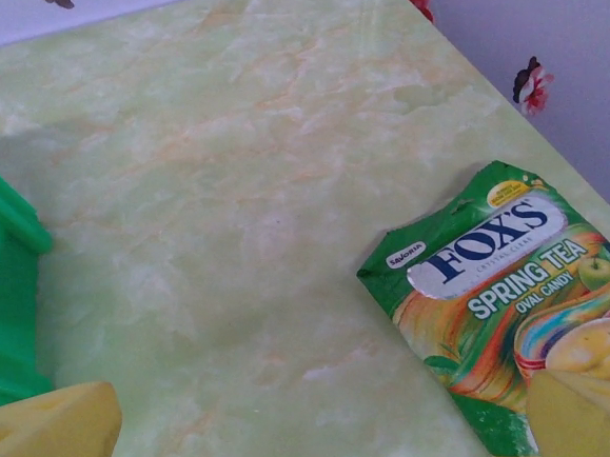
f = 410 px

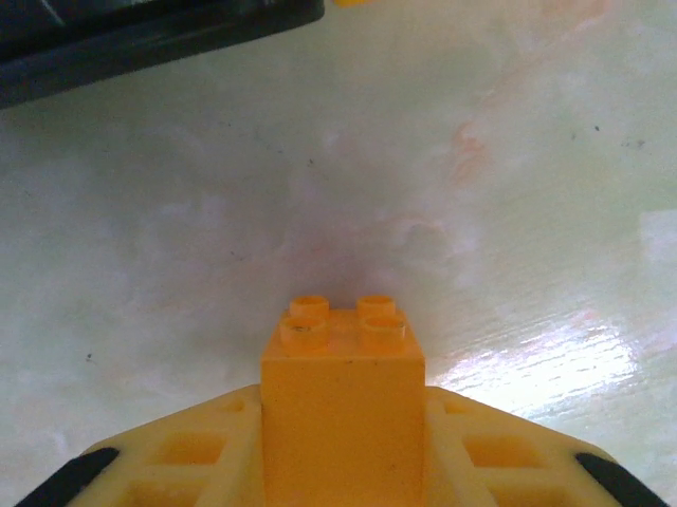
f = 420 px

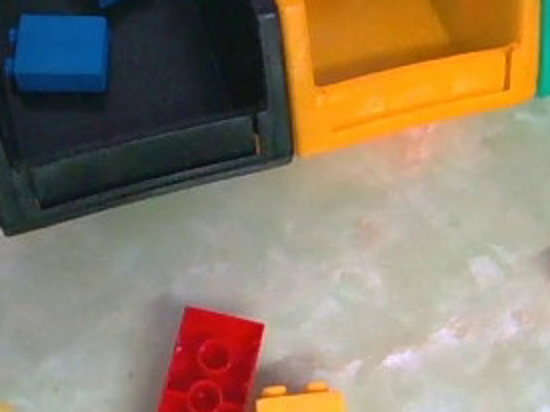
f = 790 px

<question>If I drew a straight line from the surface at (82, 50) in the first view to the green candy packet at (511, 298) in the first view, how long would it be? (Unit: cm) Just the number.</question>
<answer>38.2</answer>
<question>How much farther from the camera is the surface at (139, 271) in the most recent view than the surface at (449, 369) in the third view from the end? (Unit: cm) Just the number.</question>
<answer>14.8</answer>
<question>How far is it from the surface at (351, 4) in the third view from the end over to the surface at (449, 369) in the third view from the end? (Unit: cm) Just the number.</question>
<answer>33.1</answer>
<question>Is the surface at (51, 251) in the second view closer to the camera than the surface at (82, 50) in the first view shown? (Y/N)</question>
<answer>Y</answer>
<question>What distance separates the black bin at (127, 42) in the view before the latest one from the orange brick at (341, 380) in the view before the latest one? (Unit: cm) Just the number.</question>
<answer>7.3</answer>
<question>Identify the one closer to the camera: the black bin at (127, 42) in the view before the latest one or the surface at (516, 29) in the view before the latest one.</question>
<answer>black bin at (127, 42) in the view before the latest one</answer>
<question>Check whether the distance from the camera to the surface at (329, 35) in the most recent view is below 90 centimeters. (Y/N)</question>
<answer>Y</answer>
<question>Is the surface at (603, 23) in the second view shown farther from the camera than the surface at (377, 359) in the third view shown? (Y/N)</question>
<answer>N</answer>
